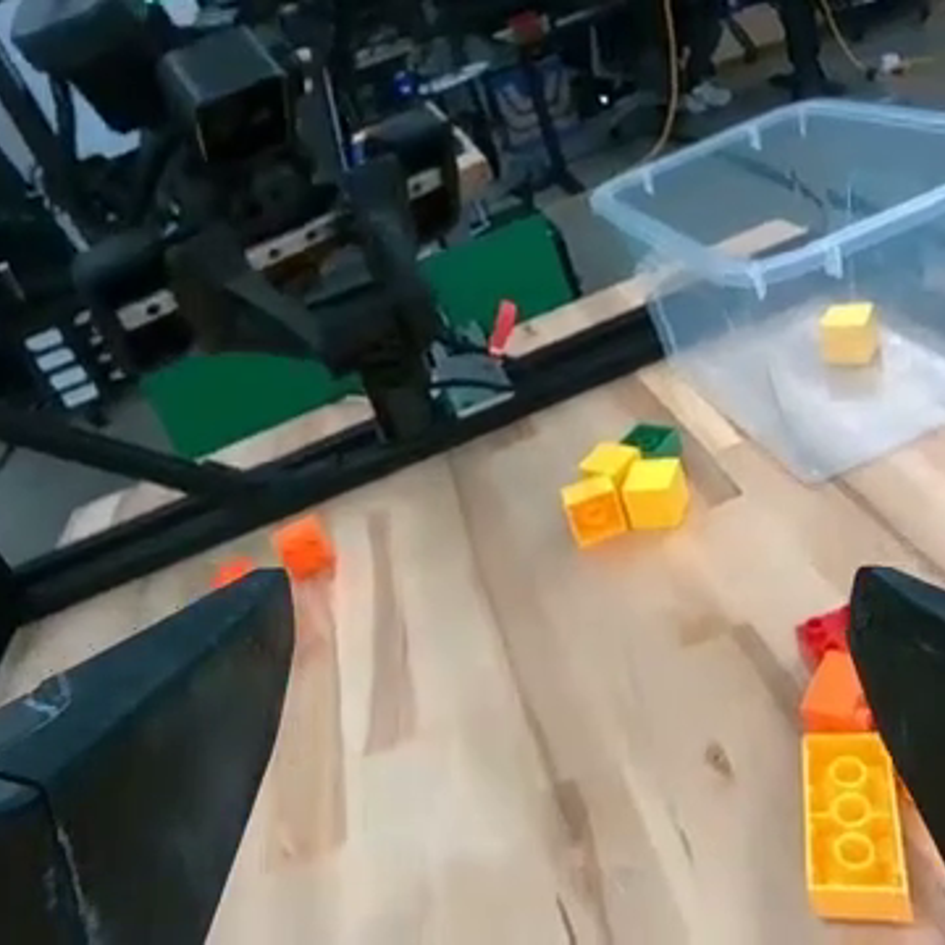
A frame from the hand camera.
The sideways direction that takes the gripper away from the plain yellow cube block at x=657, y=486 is left.
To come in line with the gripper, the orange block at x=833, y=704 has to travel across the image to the left.
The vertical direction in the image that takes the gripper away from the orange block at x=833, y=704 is up.
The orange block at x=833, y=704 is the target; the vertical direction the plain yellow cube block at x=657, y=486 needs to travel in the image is down.
